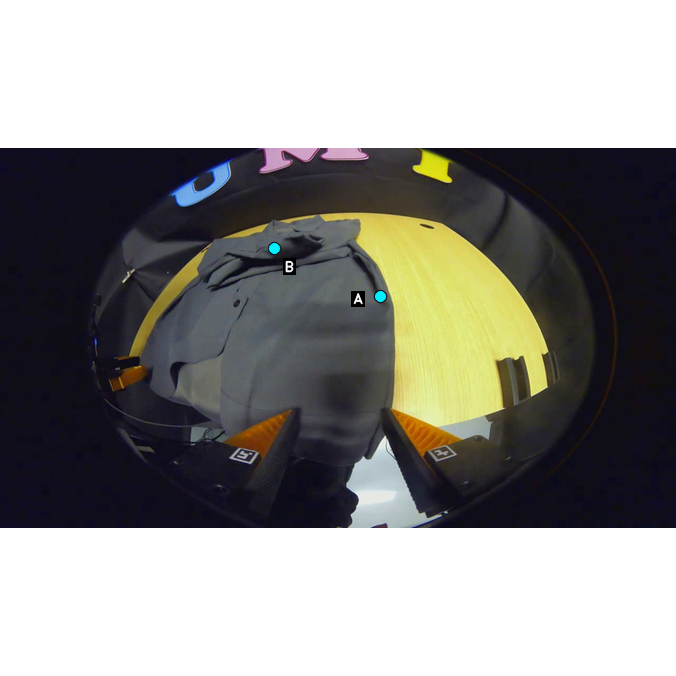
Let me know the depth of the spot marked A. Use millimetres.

Roughly 210 mm from the viewpoint.

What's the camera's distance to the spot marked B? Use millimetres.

Estimated at 217 mm.

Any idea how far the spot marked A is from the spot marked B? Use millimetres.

186 mm or so.

